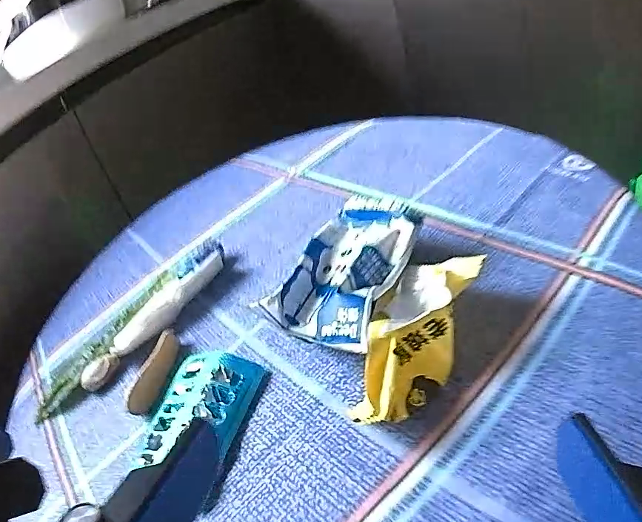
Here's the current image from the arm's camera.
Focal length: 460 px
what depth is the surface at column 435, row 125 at 47.0 cm
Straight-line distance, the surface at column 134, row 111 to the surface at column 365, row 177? 52.7 cm
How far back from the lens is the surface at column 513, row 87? 99.0 cm
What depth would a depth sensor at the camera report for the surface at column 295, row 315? 27.9 cm
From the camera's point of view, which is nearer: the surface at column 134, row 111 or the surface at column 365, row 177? the surface at column 365, row 177
